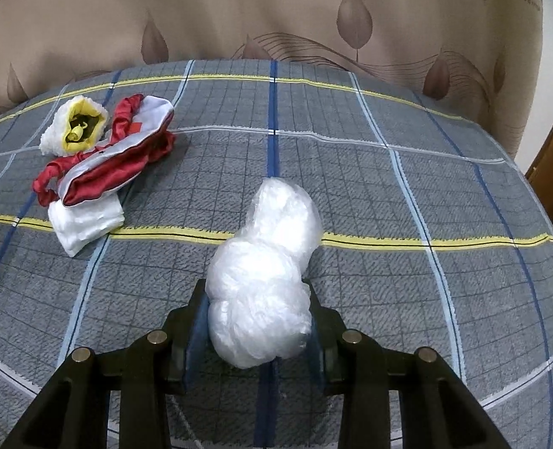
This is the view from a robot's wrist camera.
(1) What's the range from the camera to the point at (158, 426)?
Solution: 4.2 cm
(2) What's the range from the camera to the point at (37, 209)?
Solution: 14.2 cm
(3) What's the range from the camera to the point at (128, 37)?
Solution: 24.1 cm
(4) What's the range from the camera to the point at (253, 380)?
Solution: 9.7 cm
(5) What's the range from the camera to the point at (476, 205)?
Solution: 17.8 cm
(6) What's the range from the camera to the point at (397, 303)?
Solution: 12.5 cm
